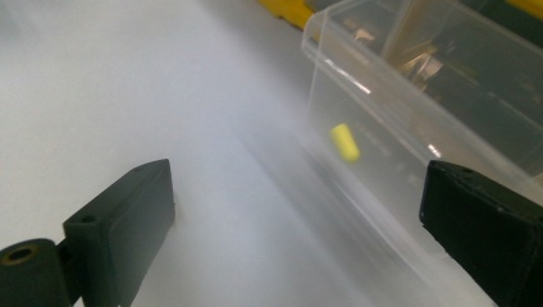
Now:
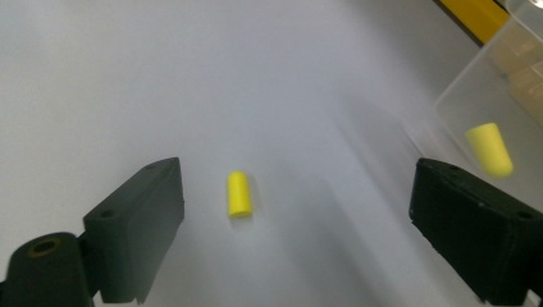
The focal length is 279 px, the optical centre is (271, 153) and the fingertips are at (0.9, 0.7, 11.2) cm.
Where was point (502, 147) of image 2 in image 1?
[351, 140]
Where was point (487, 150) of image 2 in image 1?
[341, 143]
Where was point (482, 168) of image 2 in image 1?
[343, 157]
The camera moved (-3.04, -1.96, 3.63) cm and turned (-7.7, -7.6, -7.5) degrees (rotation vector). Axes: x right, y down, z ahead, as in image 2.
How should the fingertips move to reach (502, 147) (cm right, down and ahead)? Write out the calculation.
Match in image 1: (351, 140)
Lens distortion: small
Corrected for the turn = (351, 140) rotated by (7.7, 7.6, 7.5) degrees = (398, 114)
Parallax in x = 398 − 502 = -104 px
Pixels from centre = 398 − 271 = 127 px
Depth = (focal length × move right − pixels from centre × move ahead) / parallax = (279 × (-3.04) − 127 × 3.63) / (-104) = (-848.16 − 461.01) / (-104) = -1309.17 / (-104) = 12.6 cm
Right of the camera ≈ 10.6 cm
Down from the camera ≈ -0.2 cm
Offset = (right, down, depth) − fingertips = (10.6, -0.2, 12.6) − (0.9, 0.7, 11.2) = (9.7, -0.9, 1.4) cm
Is that point where the fingertips would close? no
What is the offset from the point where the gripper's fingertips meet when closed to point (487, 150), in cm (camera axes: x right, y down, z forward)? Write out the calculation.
Match in image 1: (341, 143)
Lens distortion: small
Corrected for the turn = (341, 143) rotated by (7.7, 7.6, 7.5) degrees = (386, 116)
Parallax in x = 386 − 487 = -101 px
Pixels from centre = 386 − 271 = 115 px
Depth = (focal length × move right − pixels from centre × move ahead) / parallax = (279 × (-3.04) − 115 × 3.63) / (-101) = (-848.16 − 417.45) / (-101) = -1265.61 / (-101) = 12.5 cm
Right of the camera = (x − centre x) × depth / focal length = (487 − 271) × 12.5 / 279 = 9.7 cm
Down from the camera = (y − centre y) × depth / focal length = (150 − 153) × 12.5 / 279 = -0.1 cm
Offset = (right, down, depth) − fingertips = (9.7, -0.1, 12.5) − (0.9, 0.7, 11.2) = (8.8, -0.8, 1.3) cm
Is that point where the fingertips would close? no
